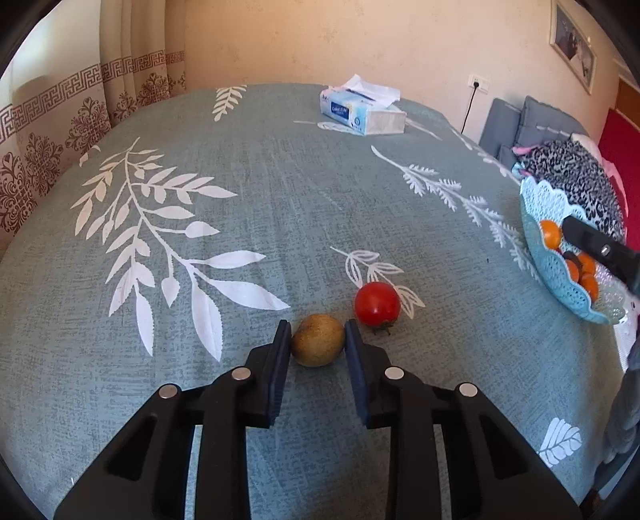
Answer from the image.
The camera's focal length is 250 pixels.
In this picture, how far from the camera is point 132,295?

132 mm or so.

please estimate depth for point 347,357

Somewhere near 107 mm.

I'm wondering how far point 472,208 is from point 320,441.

Roughly 274 mm.

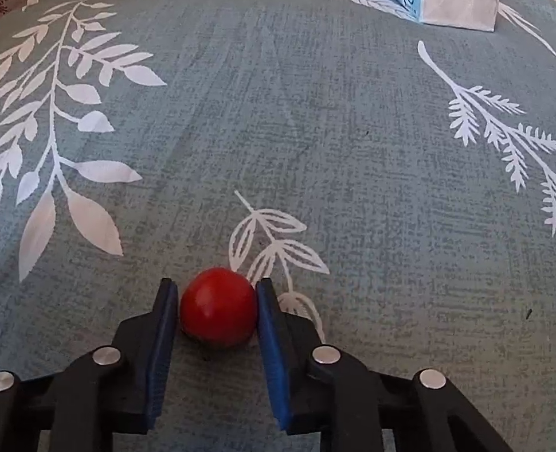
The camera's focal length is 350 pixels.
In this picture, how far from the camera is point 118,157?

168 mm or so.

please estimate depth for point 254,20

Somewhere near 244 mm.

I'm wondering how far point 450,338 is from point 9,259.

Roughly 196 mm.

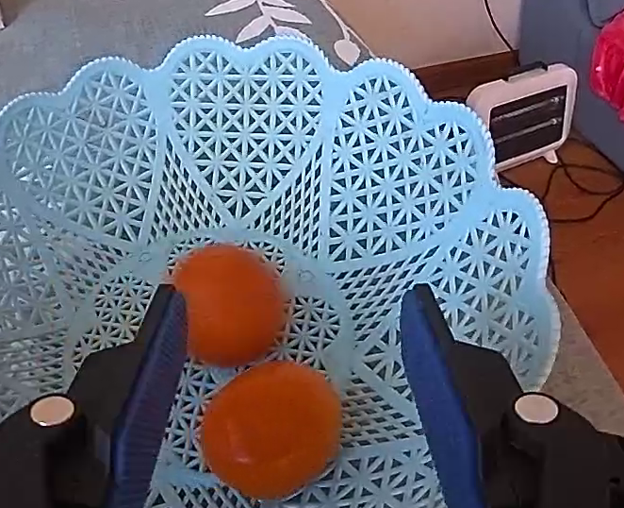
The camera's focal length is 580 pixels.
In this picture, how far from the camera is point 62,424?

75 mm or so.

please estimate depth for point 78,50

Somewhere near 336 mm.

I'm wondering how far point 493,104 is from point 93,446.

Roughly 1217 mm.

